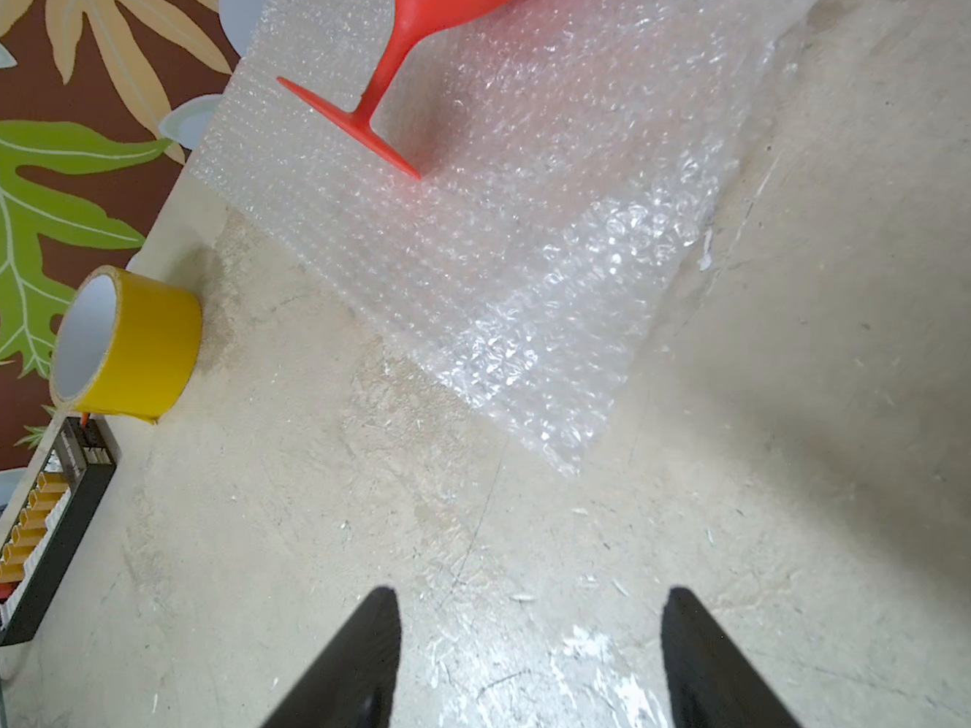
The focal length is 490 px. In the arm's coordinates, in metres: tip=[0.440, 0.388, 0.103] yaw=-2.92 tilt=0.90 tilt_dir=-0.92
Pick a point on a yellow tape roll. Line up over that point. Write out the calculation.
Yellow tape roll: at (132, 323)
Where the gripper would land: (648, 575)
Error right in the image ≈ -0.303 m
Error up in the image ≈ 0.121 m
Image right, in the arm's axes = (cos(yaw), sin(yaw)) = (cos(-2.92), sin(-2.92)) = (-0.976, -0.220)
Image up, in the arm's axes = (-sin(yaw), cos(yaw)) = (0.220, -0.976)
Move = error right * image right + error up * image up = -0.303 * (-0.976, -0.220) + 0.121 * (0.220, -0.976) = (0.322, -0.051) m
New position = tip + move = (0.440, 0.388) + (0.322, -0.051) = (0.762, 0.337) m
Length of the move = sqrt(0.322^2 + (-0.051)^2) = 0.326 m
Lined up already (within 0.02 m)? 0.326 >= 0.02, so no
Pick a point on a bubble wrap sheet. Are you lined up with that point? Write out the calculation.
Bubble wrap sheet: at (565, 113)
Where the gripper would land: (648, 575)
Error right in the image ≈ -0.023 m
Error up in the image ≈ 0.185 m
Image right, in the arm's axes = (cos(yaw), sin(yaw)) = (cos(-2.92), sin(-2.92)) = (-0.976, -0.220)
Image up, in the arm's axes = (-sin(yaw), cos(yaw)) = (0.220, -0.976)
Move = error right * image right + error up * image up = -0.023 * (-0.976, -0.220) + 0.185 * (0.220, -0.976) = (0.063, -0.175) m
New position = tip + move = (0.440, 0.388) + (0.063, -0.175) = (0.503, 0.213) m
Length of the move = sqrt(0.063^2 + (-0.175)^2) = 0.186 m
Lined up (within 0.02 m)? 0.186 >= 0.02, so no
